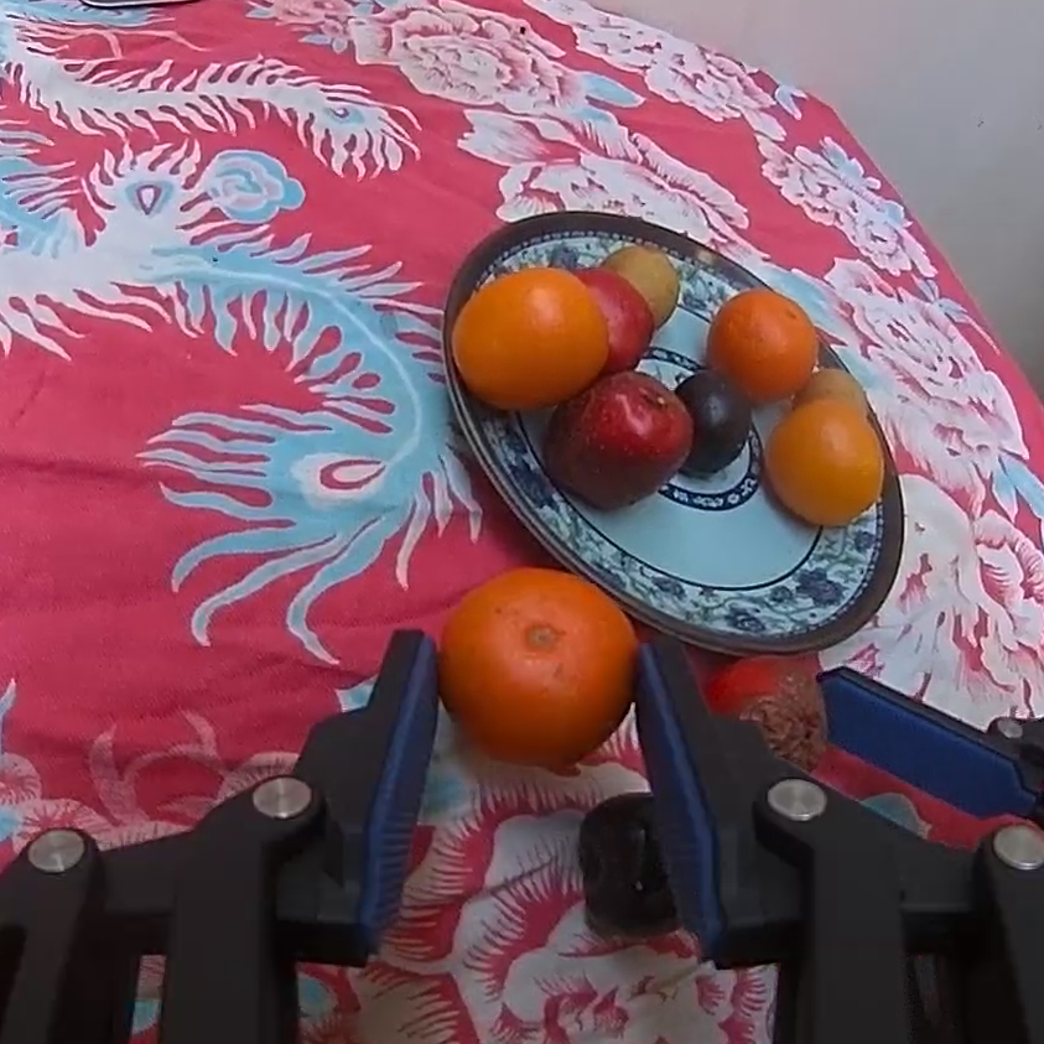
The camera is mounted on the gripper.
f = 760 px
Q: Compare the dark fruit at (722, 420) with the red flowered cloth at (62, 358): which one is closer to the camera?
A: the red flowered cloth
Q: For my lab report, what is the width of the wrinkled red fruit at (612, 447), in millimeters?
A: approximately 33 mm
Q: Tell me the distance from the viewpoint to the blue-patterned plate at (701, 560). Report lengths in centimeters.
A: approximately 18.6 cm
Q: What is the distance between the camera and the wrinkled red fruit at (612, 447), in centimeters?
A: approximately 16.3 cm
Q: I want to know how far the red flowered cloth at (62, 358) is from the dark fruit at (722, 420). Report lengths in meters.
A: approximately 0.162 m
